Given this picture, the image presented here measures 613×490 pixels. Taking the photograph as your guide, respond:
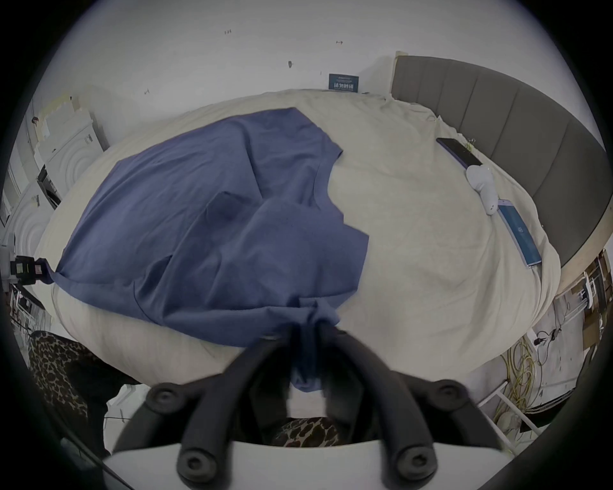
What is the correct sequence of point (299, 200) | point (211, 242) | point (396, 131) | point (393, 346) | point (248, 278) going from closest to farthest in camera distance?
point (393, 346)
point (248, 278)
point (211, 242)
point (299, 200)
point (396, 131)

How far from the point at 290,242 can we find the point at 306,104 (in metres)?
0.550

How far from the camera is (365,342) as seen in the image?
0.418ft

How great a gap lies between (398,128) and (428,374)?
0.491 m

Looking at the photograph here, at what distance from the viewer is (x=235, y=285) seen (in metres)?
0.153

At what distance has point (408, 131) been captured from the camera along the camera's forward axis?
346 mm

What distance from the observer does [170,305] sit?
13.9 cm

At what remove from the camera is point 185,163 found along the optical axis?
0.272 meters

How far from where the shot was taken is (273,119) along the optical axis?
0.313 m

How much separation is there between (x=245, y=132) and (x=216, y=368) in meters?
0.371

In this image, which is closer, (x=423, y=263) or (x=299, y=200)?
(x=423, y=263)

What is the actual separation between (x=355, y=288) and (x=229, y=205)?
167 mm

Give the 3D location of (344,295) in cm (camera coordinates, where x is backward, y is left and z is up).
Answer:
(-15.0, -3.2, -4.3)

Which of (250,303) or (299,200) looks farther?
(299,200)

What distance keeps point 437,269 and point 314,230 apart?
0.450 feet

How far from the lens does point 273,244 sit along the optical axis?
0.171 meters

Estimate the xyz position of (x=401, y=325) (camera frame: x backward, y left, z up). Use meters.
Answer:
(-0.132, -0.081, -0.068)

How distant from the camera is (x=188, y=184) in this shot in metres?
0.232

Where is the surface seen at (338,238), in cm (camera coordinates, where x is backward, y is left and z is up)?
(-17.5, -3.1, 0.7)

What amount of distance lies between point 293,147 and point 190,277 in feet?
0.809

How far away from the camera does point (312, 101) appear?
509 mm

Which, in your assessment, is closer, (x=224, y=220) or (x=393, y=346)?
(x=393, y=346)

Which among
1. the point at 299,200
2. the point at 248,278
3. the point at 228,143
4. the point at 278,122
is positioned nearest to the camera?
the point at 248,278
